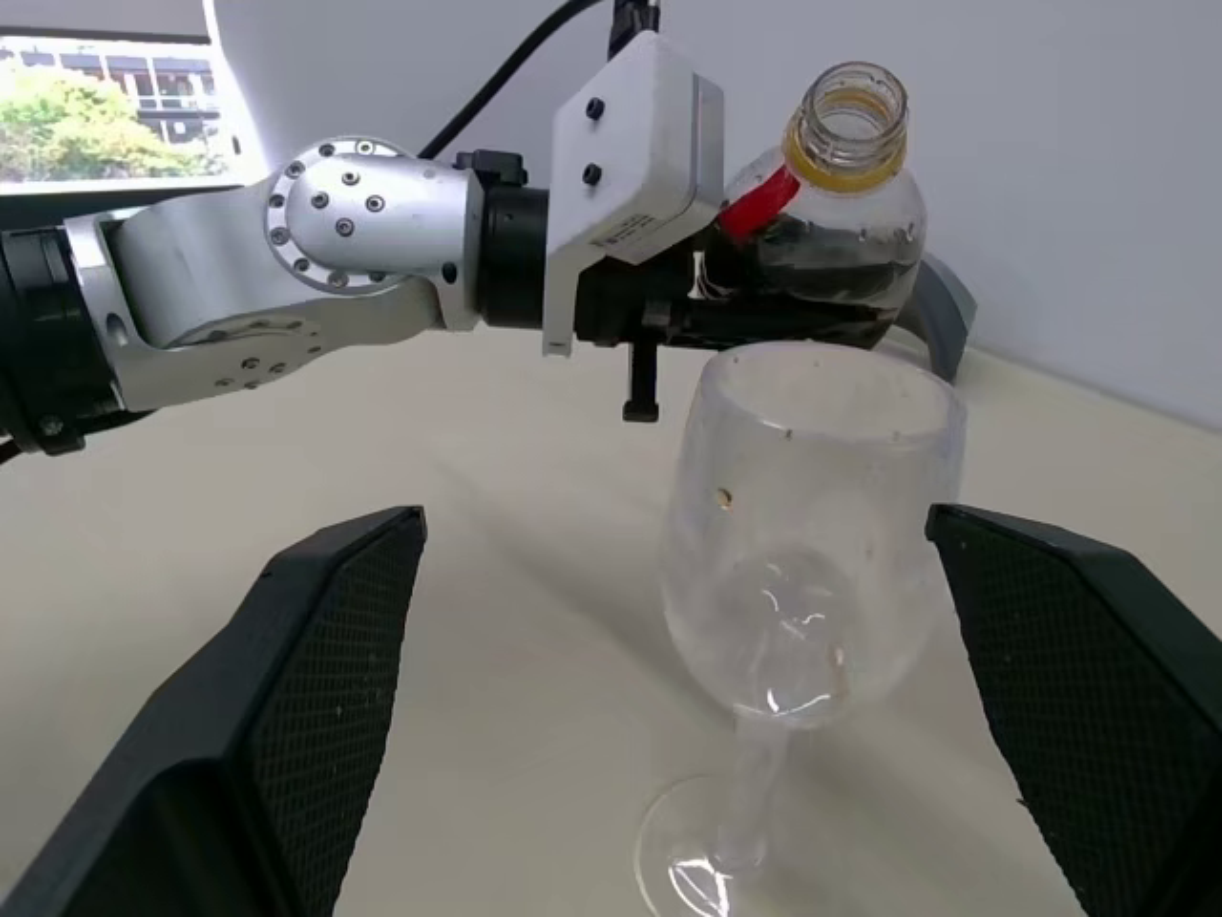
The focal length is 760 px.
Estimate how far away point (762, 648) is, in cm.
18.8
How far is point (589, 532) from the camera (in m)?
0.412
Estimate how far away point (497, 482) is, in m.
0.451
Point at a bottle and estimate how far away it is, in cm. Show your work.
Location: (821, 224)
Opposite edges: (751, 166), (925, 231)
Apparent size = sqrt((925 - 751)**2 + (231 - 166)**2) = 186 px
Real size ~ 5.8 cm
Depth = focal length * real size / apparent size = 760 * 5.8 / 186 = 23.7 cm
